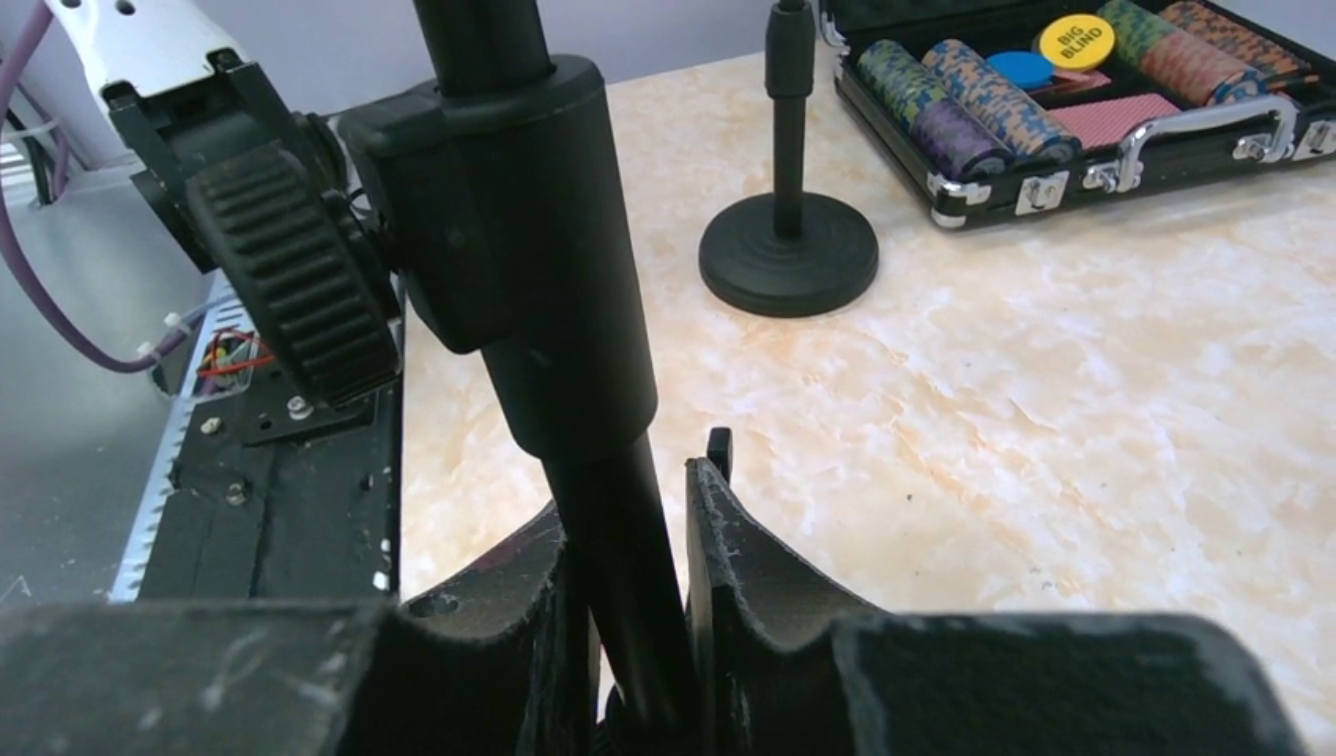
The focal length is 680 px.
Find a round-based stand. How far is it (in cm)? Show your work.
Location: (782, 276)
Endpoints: (700, 255), (878, 255)
Apparent size = 878 - 700 = 178 px
Actual size ≈ 10.6 cm
Depth = focal length * actual size / apparent size = 680 * 10.6 / 178 = 40.5 cm
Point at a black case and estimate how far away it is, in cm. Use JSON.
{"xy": [1204, 145], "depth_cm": 40.1}
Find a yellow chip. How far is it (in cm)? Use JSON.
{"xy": [1078, 35], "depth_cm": 51.6}
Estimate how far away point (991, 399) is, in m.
0.340
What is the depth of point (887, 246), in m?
0.428
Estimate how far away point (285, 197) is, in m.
0.075
